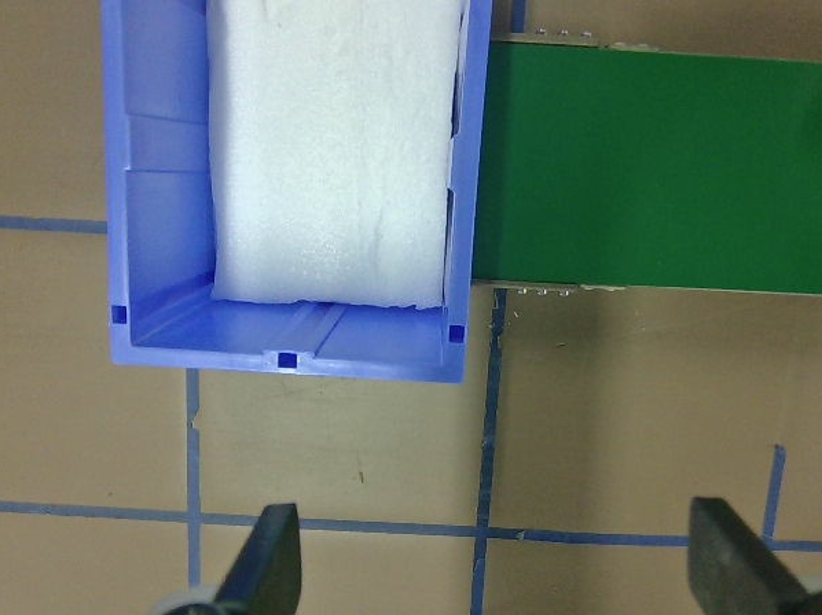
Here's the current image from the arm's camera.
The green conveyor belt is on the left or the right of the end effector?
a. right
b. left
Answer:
a
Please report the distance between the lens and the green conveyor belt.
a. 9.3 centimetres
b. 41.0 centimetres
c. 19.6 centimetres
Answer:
b
